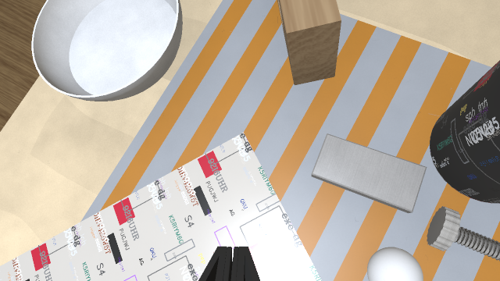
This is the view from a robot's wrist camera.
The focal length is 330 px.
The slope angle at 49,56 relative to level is 72°.
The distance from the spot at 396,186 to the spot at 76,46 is 27.5 cm.
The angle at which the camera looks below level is 71°.
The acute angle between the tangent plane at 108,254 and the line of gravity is 90°.
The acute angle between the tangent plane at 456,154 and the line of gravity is 0°.
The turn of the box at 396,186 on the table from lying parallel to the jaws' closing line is 23°.
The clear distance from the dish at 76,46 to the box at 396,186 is 12.5 cm.
